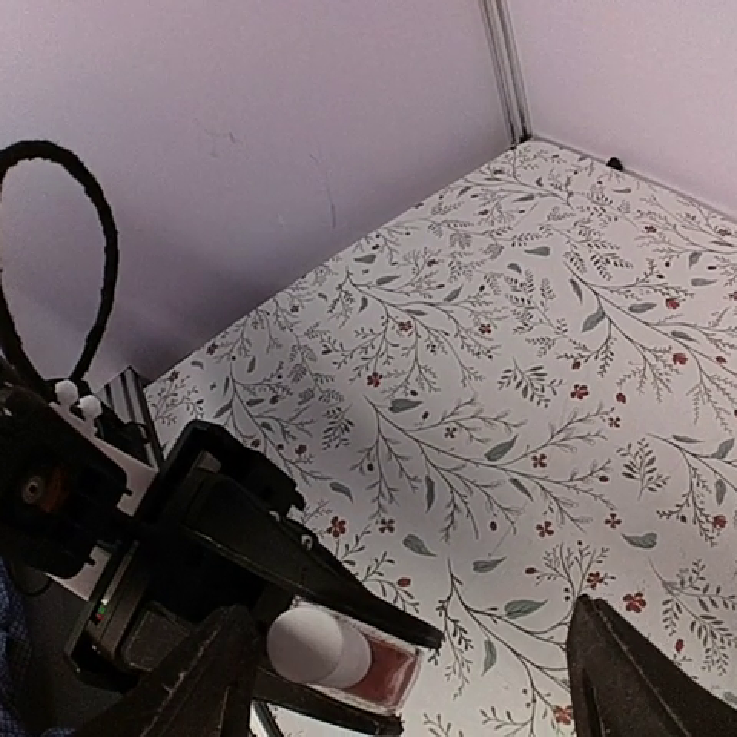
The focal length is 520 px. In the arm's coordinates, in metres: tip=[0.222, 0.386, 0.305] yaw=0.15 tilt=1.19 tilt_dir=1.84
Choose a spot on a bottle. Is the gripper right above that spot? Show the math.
Bottle: pixel (386, 674)
Where the gripper would land: (528, 711)
Gap right in the image: about -0.014 m
Gap up in the image: about -0.004 m
Image right, in the arm's axes = (cos(yaw), sin(yaw)) = (cos(0.15), sin(0.15)) = (0.989, 0.149)
Image up, in the arm's axes = (-sin(yaw), cos(yaw)) = (-0.149, 0.989)
Move = gap right * image right + gap up * image up = -0.014 * (0.989, 0.149) + (-0.004) * (-0.149, 0.989) = (-0.013, -0.006) m
Target = tip + move = (0.222, 0.386) + (-0.013, -0.006) = (0.209, 0.380) m
Length of the move = sqrt((-0.013)^2 + (-0.006)^2) = 0.014 m
Lined up (within 0.02 m)? 0.014 < 0.02, so yes
